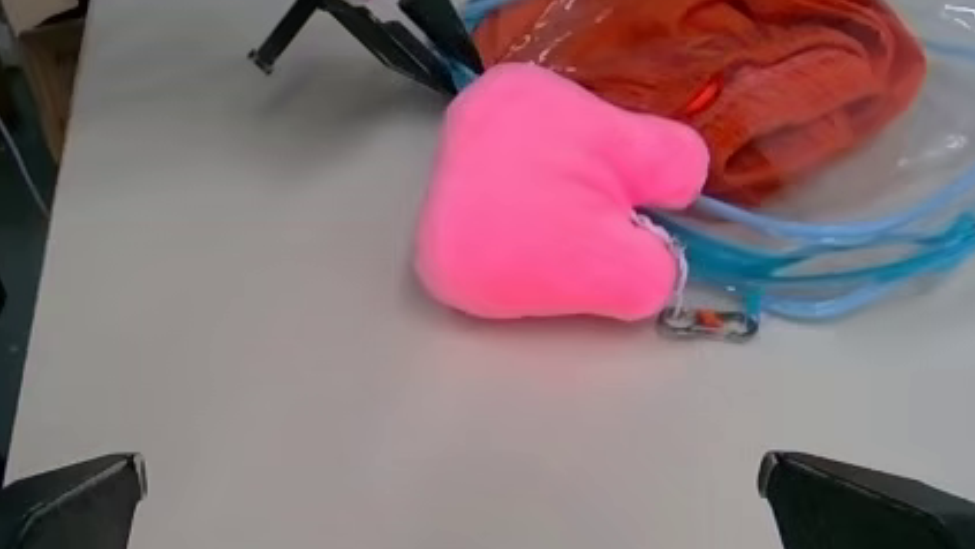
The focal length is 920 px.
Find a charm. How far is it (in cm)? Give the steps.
Position in the image: (556, 199)
Endpoints: (535, 316), (587, 91)
Size in the image = √((587 - 535)² + (316 - 91)²) = 231 px
Physical size ≈ 7.5 cm
Depth = focal length · physical size / size in the image = 920 · 7.5 / 231 = 29.9 cm
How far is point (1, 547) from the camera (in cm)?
7.0
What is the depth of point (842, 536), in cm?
8.7
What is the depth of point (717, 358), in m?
0.313
